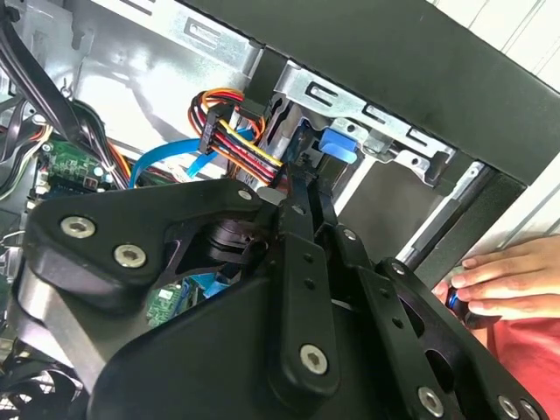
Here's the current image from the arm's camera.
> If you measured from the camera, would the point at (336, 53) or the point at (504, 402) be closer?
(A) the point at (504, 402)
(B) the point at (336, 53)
(A)
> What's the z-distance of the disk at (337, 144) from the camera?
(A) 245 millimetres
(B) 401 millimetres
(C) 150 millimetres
(C)
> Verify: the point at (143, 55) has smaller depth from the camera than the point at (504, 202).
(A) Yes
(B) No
(B)
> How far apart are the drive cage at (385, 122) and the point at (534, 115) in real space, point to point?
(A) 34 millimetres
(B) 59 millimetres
(B)
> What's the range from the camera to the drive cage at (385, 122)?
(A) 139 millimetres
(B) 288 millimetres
(A)
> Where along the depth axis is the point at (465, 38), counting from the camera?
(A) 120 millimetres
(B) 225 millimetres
(A)
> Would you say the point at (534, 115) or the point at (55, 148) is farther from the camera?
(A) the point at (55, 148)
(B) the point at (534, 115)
(A)
